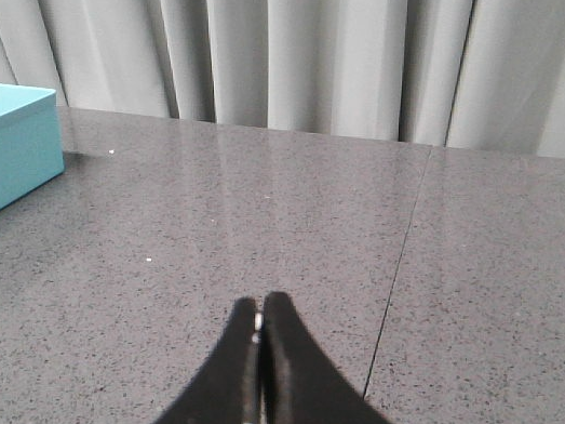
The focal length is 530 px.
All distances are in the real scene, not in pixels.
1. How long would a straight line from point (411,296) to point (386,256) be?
~56 mm
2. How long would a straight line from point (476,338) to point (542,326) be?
~52 mm
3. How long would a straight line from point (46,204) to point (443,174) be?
~449 mm
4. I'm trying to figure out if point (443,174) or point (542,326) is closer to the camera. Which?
Point (542,326)
